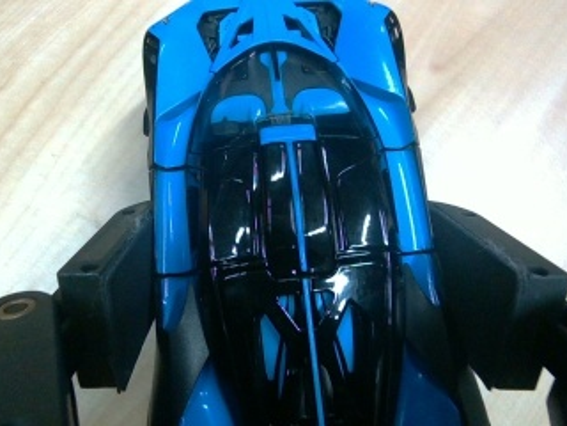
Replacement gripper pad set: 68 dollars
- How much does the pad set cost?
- 68 dollars.
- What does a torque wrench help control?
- How tightly a bolt is fastened.
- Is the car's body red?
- No, it's blue and black.
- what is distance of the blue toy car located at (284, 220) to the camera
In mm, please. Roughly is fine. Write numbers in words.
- seventy-six millimetres
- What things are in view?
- A blue and black toy car between two black gripper jaws, on a pale wood-look surface.
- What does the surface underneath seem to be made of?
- Wood, or a wood-look laminate.
